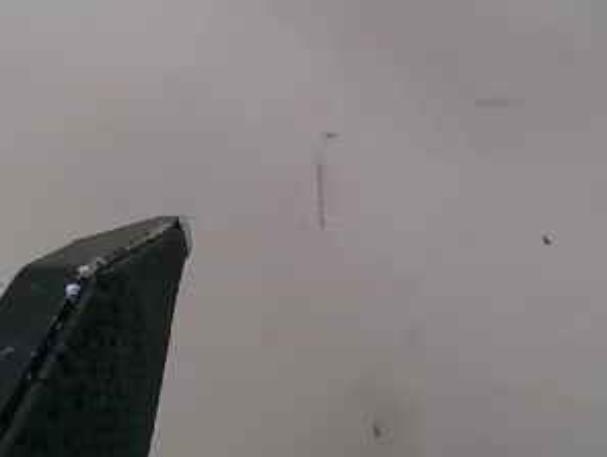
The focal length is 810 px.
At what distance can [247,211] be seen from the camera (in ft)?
0.486

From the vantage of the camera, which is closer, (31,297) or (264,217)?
(31,297)

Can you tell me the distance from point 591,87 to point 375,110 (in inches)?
2.02

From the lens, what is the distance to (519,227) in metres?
0.159

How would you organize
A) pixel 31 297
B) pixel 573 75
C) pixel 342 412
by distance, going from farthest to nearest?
1. pixel 573 75
2. pixel 342 412
3. pixel 31 297

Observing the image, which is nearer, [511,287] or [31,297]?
[31,297]

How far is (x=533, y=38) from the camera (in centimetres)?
17.4

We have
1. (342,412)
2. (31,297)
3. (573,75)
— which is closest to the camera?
(31,297)

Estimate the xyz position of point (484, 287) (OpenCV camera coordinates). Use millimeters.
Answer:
(35, 11, 153)

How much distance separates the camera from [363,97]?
161mm

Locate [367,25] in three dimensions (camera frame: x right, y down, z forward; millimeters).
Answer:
(13, -42, 167)

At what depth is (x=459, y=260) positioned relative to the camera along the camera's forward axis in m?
0.154

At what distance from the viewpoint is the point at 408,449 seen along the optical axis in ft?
0.454

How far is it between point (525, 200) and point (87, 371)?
11.0 centimetres

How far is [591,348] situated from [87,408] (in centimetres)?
10.9

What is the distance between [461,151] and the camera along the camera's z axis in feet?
0.531

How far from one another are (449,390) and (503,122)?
57 millimetres

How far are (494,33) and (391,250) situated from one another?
0.057 meters

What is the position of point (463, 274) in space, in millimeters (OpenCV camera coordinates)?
(31, 9, 153)

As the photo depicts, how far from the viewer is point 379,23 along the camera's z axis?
6.60 inches

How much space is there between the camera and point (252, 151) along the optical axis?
0.153 metres

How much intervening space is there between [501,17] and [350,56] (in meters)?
0.037

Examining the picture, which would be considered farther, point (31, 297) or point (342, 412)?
point (342, 412)
